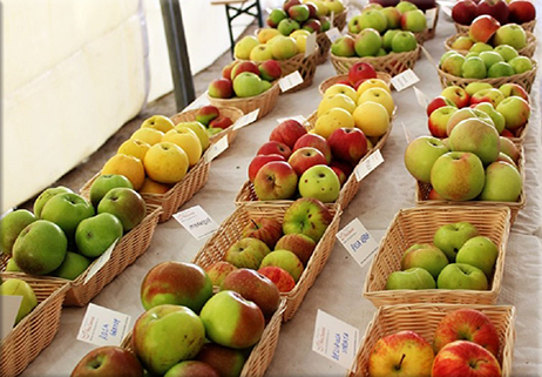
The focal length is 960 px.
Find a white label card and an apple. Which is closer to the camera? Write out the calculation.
White label card: pixel (336, 340), depth ~ 130.6 cm
Apple: pixel (167, 337), depth ~ 115.7 cm
Depths: 115.7 < 130.6
Answer: apple
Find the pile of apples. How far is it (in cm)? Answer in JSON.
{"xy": [448, 261], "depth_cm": 146.3}
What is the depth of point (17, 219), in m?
1.48
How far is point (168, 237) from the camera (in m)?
1.68
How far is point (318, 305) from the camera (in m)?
1.45
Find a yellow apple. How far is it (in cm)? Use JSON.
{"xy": [166, 162], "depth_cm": 171.1}
